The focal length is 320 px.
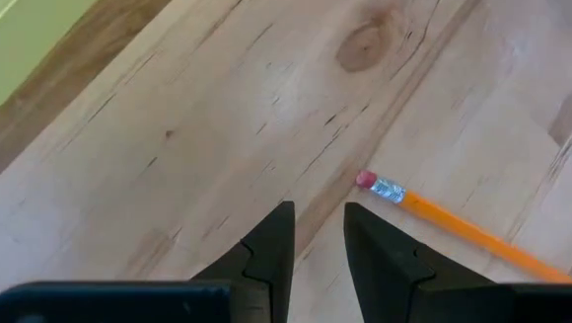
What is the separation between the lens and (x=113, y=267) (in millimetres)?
111

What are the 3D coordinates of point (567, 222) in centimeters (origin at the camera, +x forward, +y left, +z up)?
(15.7, -14.4, -3.1)

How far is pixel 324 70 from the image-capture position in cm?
12.9

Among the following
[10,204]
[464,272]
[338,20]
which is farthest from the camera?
[338,20]

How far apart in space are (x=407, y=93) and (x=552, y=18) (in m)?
0.094

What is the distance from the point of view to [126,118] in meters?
0.113

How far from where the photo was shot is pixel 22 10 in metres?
0.105

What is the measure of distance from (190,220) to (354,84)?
3.30 inches

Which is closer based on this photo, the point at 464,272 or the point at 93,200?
the point at 464,272

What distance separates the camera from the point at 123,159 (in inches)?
4.42

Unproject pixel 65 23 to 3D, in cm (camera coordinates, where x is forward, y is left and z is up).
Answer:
(10.8, 7.3, 4.6)

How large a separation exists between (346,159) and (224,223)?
5.5 cm

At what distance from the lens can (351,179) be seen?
131 mm

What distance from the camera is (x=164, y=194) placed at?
115mm

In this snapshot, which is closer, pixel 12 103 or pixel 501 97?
pixel 12 103

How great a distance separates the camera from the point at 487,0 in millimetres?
148

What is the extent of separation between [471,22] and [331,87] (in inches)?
3.07

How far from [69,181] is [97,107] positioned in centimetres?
2.7

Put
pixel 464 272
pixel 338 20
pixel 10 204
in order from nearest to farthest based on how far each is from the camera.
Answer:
pixel 464 272, pixel 10 204, pixel 338 20

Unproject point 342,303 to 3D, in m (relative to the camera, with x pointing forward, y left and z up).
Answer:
(0.129, -0.023, -0.058)

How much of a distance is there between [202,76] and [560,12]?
0.592ft

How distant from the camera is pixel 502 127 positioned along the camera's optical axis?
0.488 feet

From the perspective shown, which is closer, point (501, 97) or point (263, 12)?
point (263, 12)
